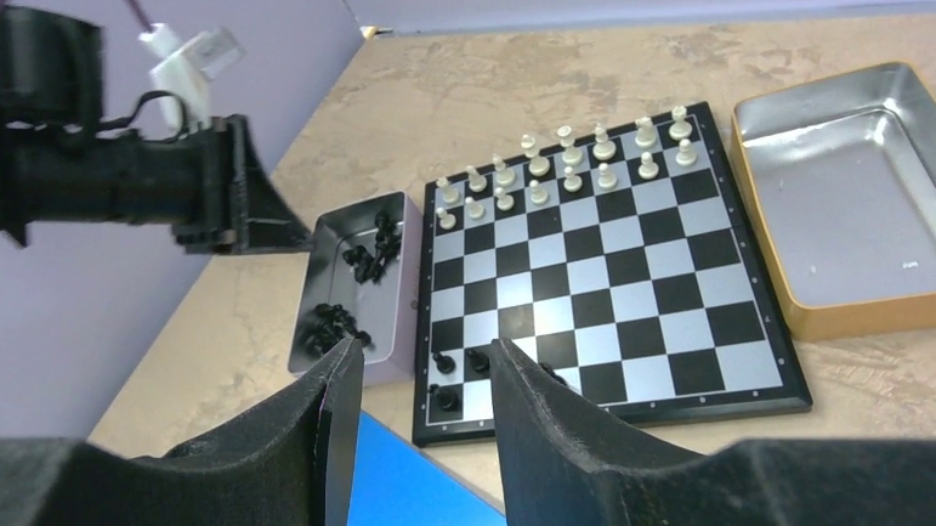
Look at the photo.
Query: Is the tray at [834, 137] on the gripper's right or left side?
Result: The tray at [834, 137]? right.
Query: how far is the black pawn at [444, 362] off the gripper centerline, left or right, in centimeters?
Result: Just about 1.3 cm right.
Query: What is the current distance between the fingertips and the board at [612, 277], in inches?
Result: That's about 12.3 in.
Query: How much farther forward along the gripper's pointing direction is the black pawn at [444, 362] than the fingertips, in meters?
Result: The black pawn at [444, 362]: 0.152 m.
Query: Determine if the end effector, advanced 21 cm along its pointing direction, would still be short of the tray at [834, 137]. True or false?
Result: True.
